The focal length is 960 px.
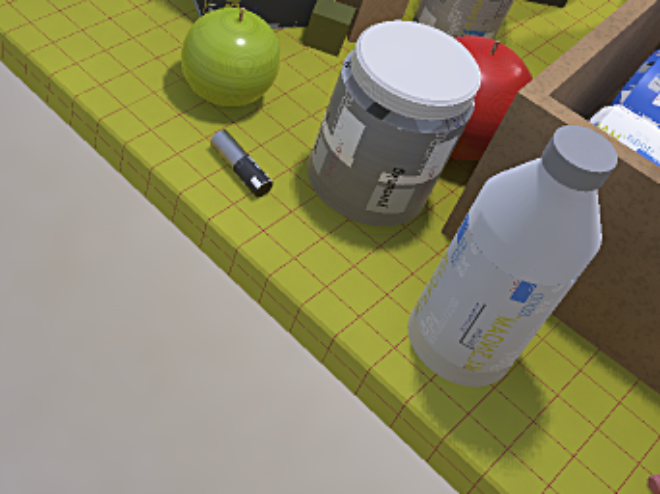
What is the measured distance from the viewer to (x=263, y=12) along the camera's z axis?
0.696 m

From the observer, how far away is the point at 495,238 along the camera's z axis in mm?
476

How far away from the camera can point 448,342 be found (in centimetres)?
53.2

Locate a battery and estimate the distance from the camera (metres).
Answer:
(242, 163), 0.595 metres

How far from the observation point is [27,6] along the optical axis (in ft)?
2.150

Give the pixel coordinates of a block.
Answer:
(329,26)

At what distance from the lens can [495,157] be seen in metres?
0.567

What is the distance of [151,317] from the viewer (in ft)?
4.234

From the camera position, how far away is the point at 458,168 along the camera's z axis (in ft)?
2.184
